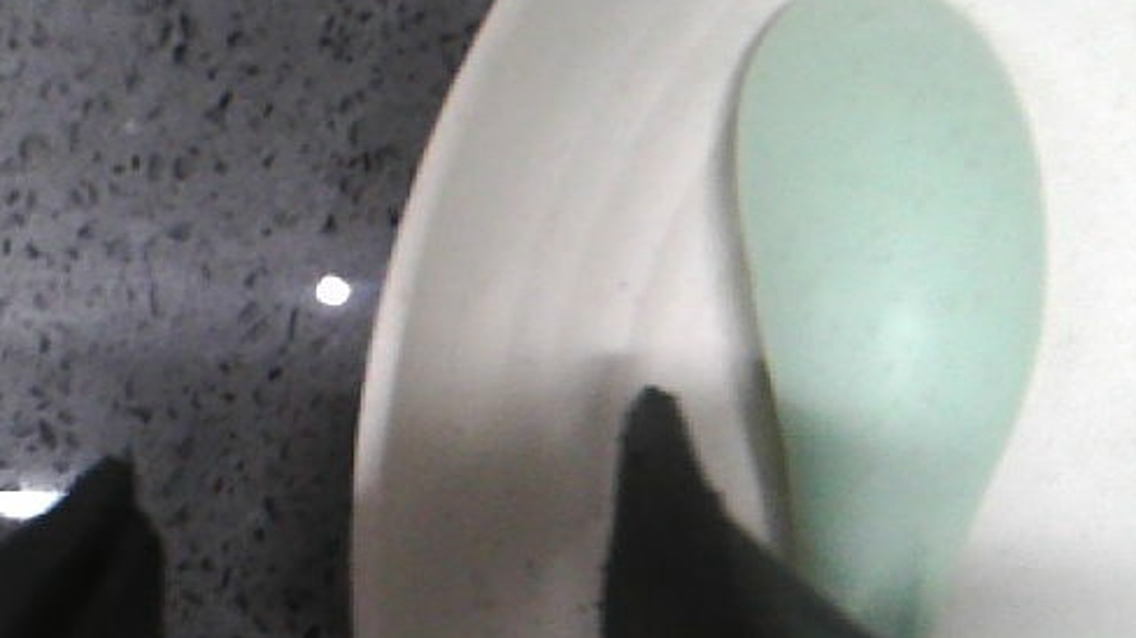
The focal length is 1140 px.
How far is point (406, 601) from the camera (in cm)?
12.0
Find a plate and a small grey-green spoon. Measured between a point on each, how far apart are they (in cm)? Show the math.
Plate: at (562, 268), depth ~ 13.4 cm
Small grey-green spoon: at (888, 182), depth ~ 12.8 cm
Offset in the image plane ~ 3.7 cm
Depth offset = 13.4 - 12.8 = 0.6 cm
Distance = sqrt(offset in the image plane**2 + depth offset**2) = sqrt(3.7**2 + 0.6**2) = 3.7 cm
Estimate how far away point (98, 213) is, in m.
0.141
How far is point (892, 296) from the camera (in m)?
0.127
